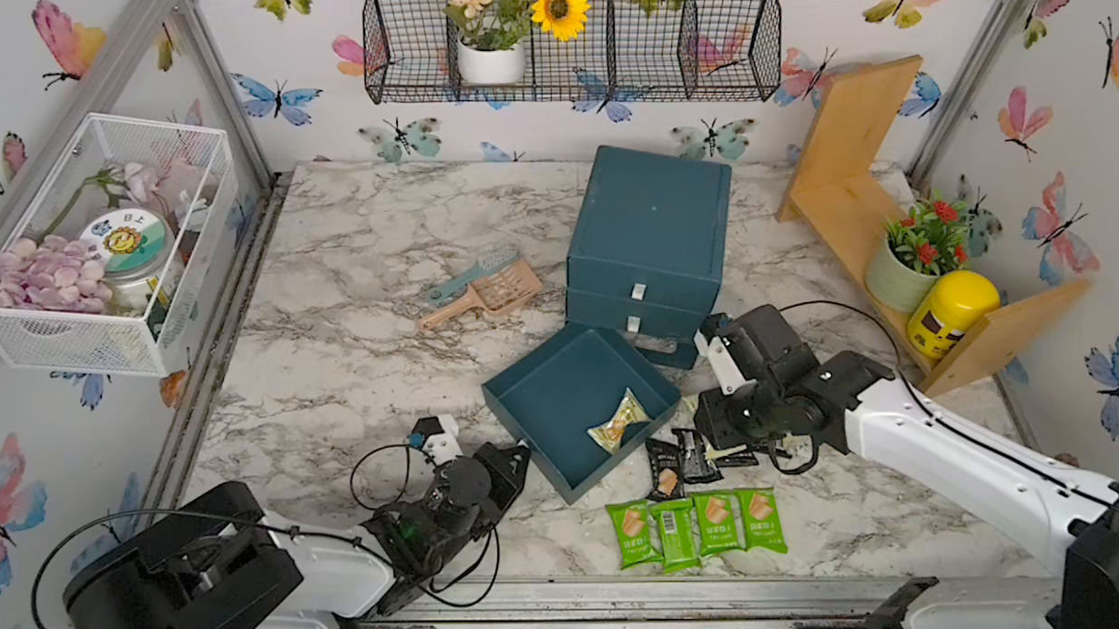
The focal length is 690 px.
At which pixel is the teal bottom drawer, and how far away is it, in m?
(555, 400), 0.950 m
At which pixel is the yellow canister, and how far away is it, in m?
(954, 305), 0.843 m
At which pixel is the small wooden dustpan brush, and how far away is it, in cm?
(501, 284), 108.2 cm
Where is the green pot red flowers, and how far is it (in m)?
(929, 241), 0.883 m
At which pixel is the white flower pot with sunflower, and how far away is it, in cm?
(495, 4), 87.8 cm
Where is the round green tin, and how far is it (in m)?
(133, 245), 0.665 m
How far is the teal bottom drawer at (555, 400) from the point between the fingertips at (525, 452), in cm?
9.4
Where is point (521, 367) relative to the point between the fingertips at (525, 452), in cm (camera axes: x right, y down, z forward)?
-0.8, -10.2, 4.4
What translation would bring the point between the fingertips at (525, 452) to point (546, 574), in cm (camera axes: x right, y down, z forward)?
2.8, 12.8, -6.0
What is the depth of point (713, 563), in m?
0.827
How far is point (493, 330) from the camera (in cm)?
103.0
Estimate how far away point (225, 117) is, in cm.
112.1
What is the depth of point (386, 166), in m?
1.247
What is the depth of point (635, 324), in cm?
89.9
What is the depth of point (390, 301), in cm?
106.4
